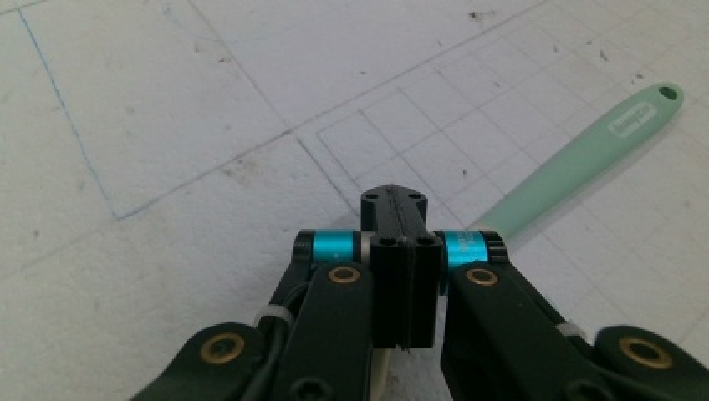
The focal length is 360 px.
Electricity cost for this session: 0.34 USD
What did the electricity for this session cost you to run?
0.34 USD

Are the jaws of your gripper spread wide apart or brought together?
Brought together

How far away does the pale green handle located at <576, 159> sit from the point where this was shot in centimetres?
13.1cm

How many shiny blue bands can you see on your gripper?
Two

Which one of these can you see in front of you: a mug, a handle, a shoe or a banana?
Handle

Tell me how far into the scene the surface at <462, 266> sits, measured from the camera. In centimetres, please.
7.1cm

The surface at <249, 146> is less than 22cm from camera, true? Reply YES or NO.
YES

